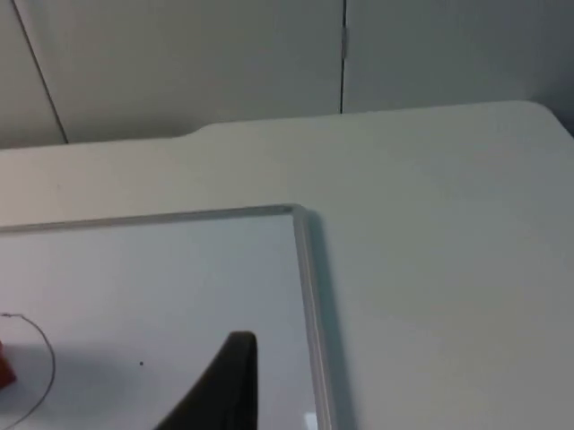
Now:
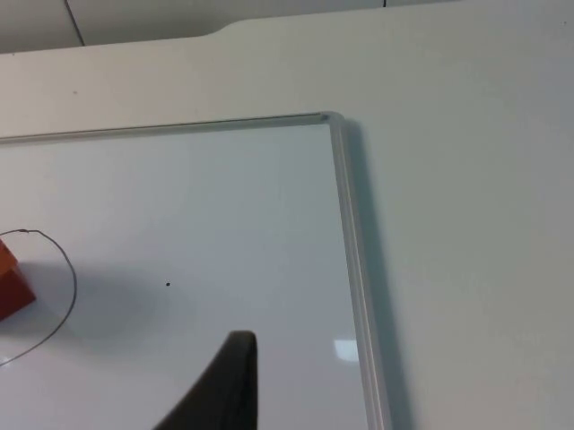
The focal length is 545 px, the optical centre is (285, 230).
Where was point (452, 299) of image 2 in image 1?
[400, 375]
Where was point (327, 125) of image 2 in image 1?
[291, 216]
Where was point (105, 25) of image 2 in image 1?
[90, 124]
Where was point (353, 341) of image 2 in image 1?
[312, 415]
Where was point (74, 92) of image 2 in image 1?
[60, 185]
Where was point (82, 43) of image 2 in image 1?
[66, 140]
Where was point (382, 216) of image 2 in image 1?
[339, 298]
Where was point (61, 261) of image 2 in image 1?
[41, 343]
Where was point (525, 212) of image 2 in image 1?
[464, 295]
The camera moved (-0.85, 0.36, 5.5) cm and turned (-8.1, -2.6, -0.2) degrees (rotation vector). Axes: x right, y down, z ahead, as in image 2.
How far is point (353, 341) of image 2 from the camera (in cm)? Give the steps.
Match in image 1: (312, 415)
Lens distortion: small
Corrected for the turn = (312, 415) rotated by (8.1, 2.6, 0.2) degrees = (335, 333)
Shift in x = 335 - 353 = -18 px
Pixels from centre = 335 - 285 = 50 px
Depth = (focal length × move right - pixels from centre × move ahead) / shift = (545 × (-0.85) - 50 × 5.5) / (-18) = (-463.25 - 275) / (-18) = -738.25 / (-18) = 41.0 cm
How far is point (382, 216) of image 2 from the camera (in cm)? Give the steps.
Match in image 1: (339, 298)
Lens distortion: small
Corrected for the turn = (339, 298) rotated by (8.1, 2.6, 0.2) degrees = (364, 221)
Shift in x = 364 - 382 = -18 px
Pixels from centre = 364 - 285 = 79 px
Depth = (focal length × move right - pixels from centre × move ahead) / shift = (545 × (-0.85) - 79 × 5.5) / (-18) = (-463.25 - 434.5) / (-18) = -897.75 / (-18) = 49.9 cm
